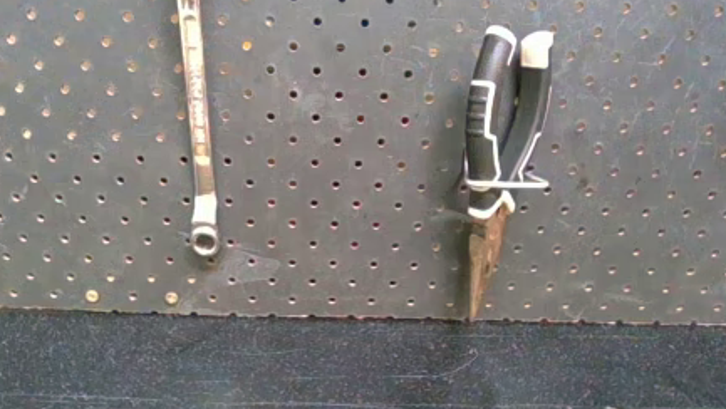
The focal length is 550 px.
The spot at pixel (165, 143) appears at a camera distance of 31.6 cm.
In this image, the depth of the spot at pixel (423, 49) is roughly 31.2 cm.
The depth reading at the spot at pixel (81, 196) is 32.2 cm.
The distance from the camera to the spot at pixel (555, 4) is 31.1 cm.
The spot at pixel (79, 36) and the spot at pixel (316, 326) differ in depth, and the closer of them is the spot at pixel (79, 36).
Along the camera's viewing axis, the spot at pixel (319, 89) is 31.4 cm out.
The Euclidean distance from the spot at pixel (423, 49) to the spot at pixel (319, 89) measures 6.2 cm.
